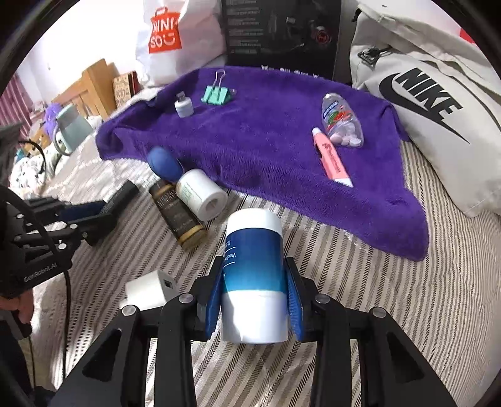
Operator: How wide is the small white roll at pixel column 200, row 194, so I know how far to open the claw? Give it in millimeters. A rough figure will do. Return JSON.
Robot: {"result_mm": 26}
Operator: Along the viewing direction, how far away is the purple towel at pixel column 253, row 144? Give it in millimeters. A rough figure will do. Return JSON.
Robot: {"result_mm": 186}
